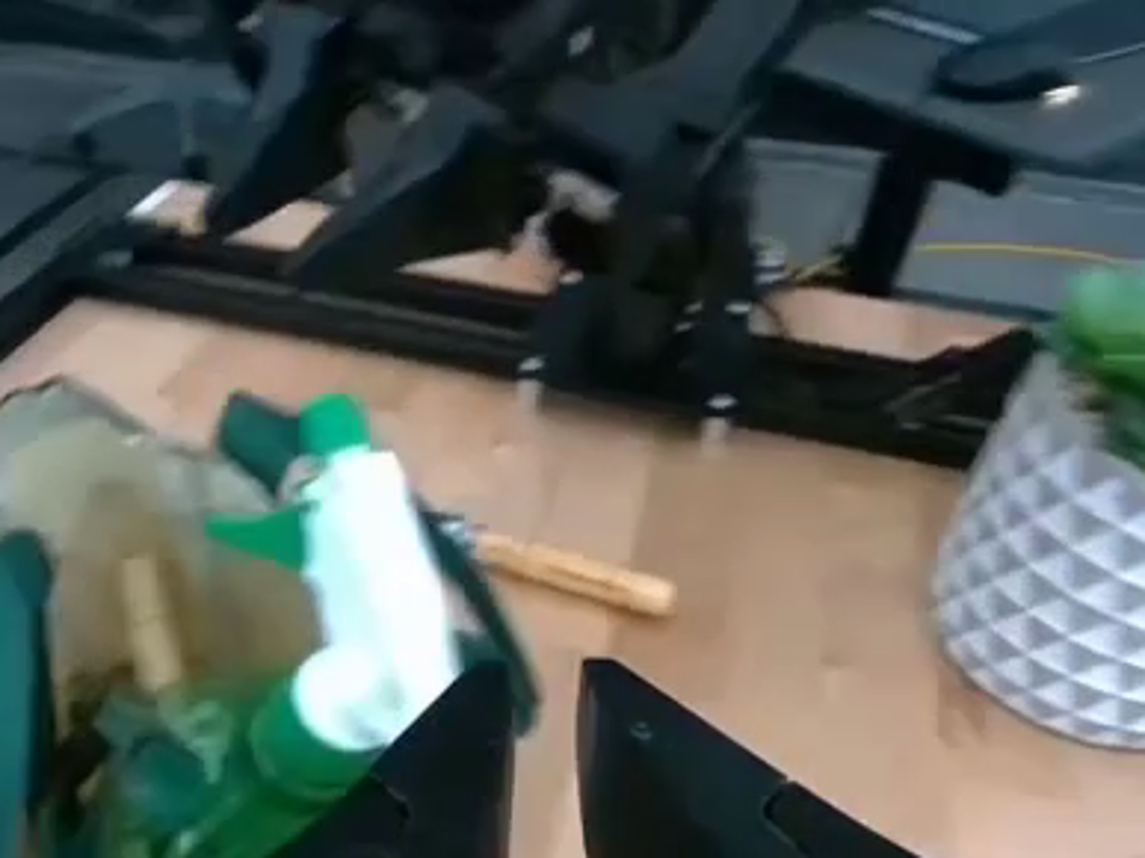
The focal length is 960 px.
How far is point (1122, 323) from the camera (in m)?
0.34
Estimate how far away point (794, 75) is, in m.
0.81
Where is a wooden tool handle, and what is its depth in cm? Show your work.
Position in the image: (634, 593)
Edges: (475, 545), (674, 603)
Size in pixels = √((674 − 475)² + (603 − 545)²) = 207 px
Physical size ≈ 9.4 cm
Distance = focal length × physical size / size in pixels = 960 × 9.4 / 207 = 43.6 cm
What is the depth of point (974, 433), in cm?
50.9
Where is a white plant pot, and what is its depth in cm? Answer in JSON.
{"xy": [1134, 599], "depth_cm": 33.7}
